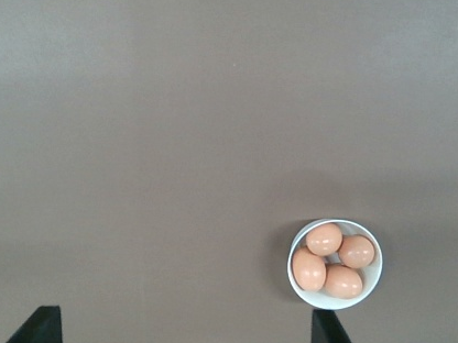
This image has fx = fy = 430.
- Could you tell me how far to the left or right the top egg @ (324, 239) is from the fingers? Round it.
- right by 14 cm
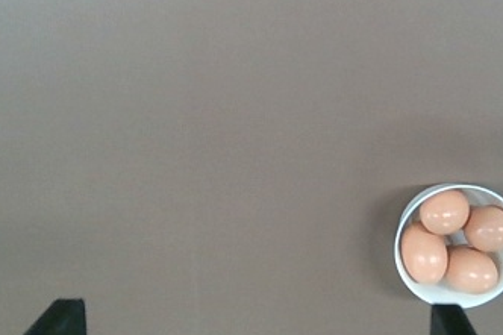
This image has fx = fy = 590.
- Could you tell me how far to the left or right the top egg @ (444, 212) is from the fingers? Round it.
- right by 14 cm
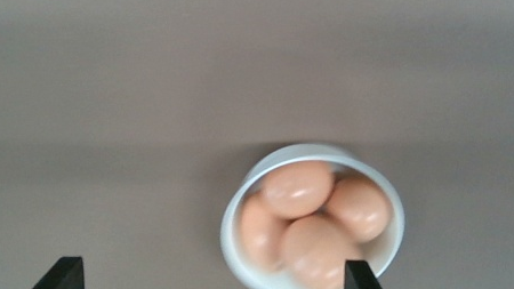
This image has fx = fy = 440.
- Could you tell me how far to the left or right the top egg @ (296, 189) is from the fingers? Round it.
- right by 4 cm
